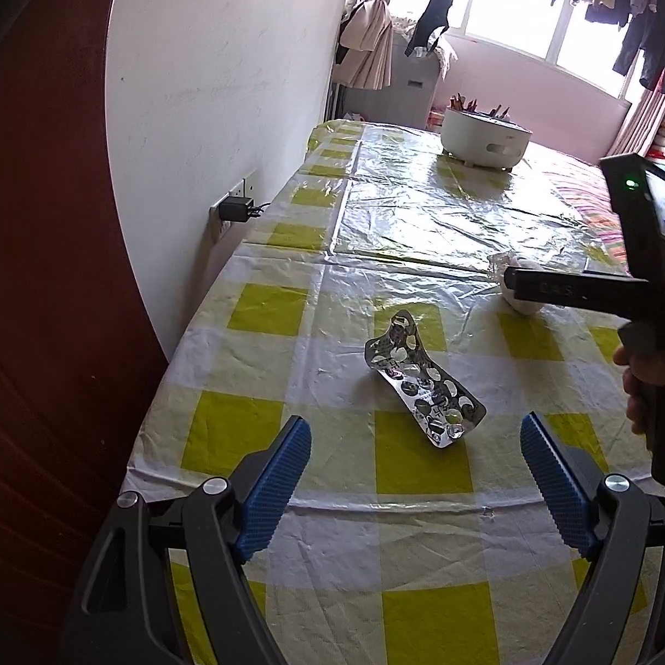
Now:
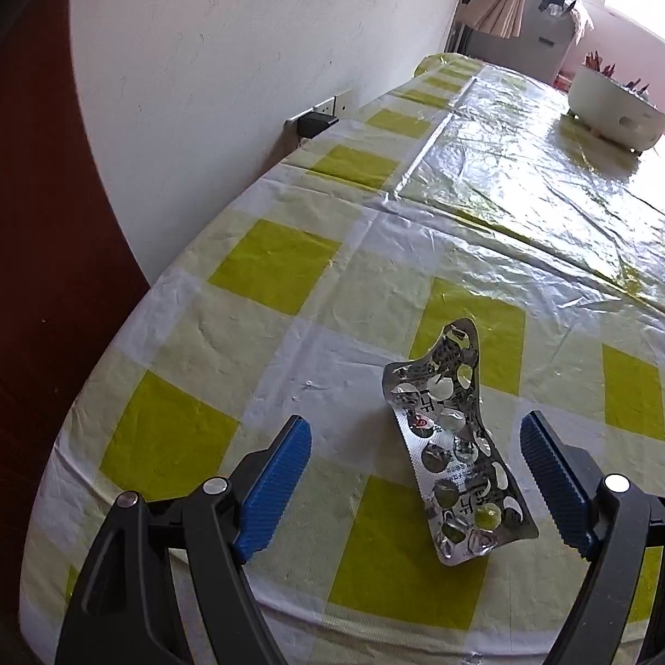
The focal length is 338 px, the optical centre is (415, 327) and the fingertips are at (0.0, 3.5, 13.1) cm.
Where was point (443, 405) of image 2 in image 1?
[404, 363]
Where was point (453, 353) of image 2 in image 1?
[400, 332]
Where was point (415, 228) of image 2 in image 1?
[352, 271]
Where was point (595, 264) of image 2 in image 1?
[481, 266]
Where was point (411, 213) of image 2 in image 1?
[346, 262]
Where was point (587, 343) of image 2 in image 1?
[485, 314]
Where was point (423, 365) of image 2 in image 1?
[385, 340]
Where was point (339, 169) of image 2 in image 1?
[286, 241]
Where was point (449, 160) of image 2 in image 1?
[359, 219]
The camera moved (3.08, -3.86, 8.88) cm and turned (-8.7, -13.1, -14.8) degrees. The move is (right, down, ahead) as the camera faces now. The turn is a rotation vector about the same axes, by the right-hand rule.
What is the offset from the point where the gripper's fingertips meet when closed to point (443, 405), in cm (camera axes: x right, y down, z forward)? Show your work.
Match in image 1: (404, 363)
Lens distortion: small
Without the rotation = (404, 363) rotated by (8.7, 13.1, 14.8) degrees = (479, 318)
Shift in y = 318 - 405 = -87 px
Pixels from centre = 318 - 327 = -9 px
Depth = (focal length × move down - pixels from centre × move ahead) / shift = (338 × (-3.86) - (-9) × 8.88) / (-87) = (-1304.68 - (-79.92)) / (-87) = -1224.76 / (-87) = 14.1 cm
Right of the camera = (x - centre x) × depth / focal length = (443 - 415) × 14.1 / 338 = 1.2 cm
Down from the camera = (y - centre y) × depth / focal length = (405 - 327) × 14.1 / 338 = 3.3 cm
From the fingertips = (right, down, depth) - fingertips = (1.2, 3.3, 14.1) - (0.0, 3.5, 13.1) = (1.2, -0.2, 1.0) cm
Is that point where the fingertips would close? maybe
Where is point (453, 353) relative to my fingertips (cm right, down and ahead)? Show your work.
Match in image 1: (400, 332)
Lens distortion: small
Without the rotation = (400, 332) rotated by (8.7, 13.1, 14.8) degrees = (483, 286)
Shift in y = 286 - 353 = -67 px
Pixels from centre = 286 - 327 = -41 px
Depth = (focal length × move down - pixels from centre × move ahead) / shift = (338 × (-3.86) - (-41) × 8.88) / (-67) = (-1304.68 - (-364.08)) / (-67) = -940.6 / (-67) = 14.0 cm
Right of the camera = (x - centre x) × depth / focal length = (453 - 415) × 14.0 / 338 = 1.6 cm
Down from the camera = (y - centre y) × depth / focal length = (353 - 327) × 14.0 / 338 = 1.1 cm
From the fingertips = (right, down, depth) - fingertips = (1.6, 1.1, 14.0) - (0.0, 3.5, 13.1) = (1.6, -2.4, 0.9) cm
Is that point where the fingertips would close? no
